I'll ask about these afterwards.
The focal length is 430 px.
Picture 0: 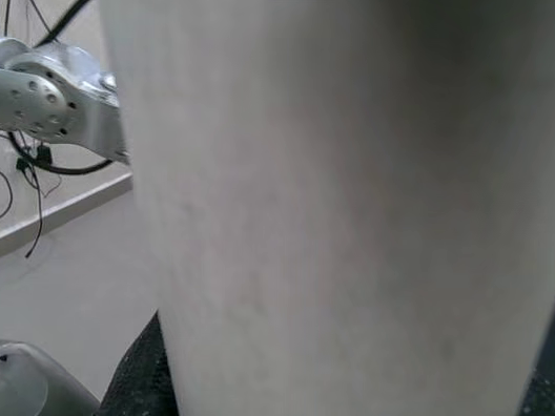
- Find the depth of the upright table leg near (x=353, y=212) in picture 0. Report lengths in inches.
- 2.1 inches.
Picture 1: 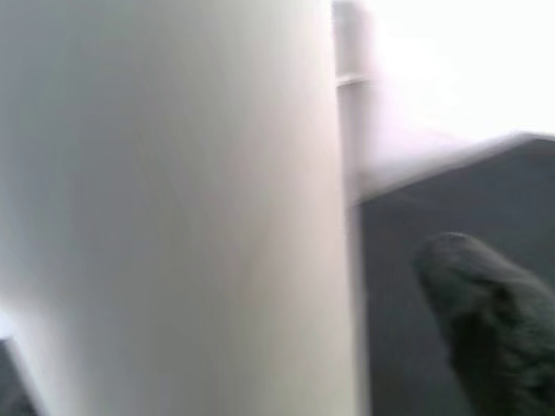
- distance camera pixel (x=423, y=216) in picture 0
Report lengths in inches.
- 2.1 inches.
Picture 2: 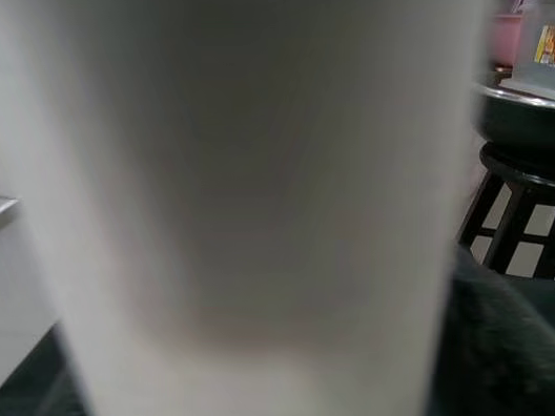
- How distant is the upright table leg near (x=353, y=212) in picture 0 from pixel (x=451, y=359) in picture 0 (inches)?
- 1.0 inches.
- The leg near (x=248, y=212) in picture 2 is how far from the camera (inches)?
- 2.1 inches.
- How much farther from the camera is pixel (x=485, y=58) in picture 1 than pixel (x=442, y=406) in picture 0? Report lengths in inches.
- 21.9 inches.
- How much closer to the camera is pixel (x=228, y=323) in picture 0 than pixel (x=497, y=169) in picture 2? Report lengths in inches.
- 24.1 inches.
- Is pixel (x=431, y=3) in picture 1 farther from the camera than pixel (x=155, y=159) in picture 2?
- Yes.
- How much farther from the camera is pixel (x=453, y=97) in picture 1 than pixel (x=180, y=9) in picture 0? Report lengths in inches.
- 24.6 inches.
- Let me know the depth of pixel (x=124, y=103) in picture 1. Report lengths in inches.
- 1.9 inches.
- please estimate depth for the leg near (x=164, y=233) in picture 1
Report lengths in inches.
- 2.0 inches.
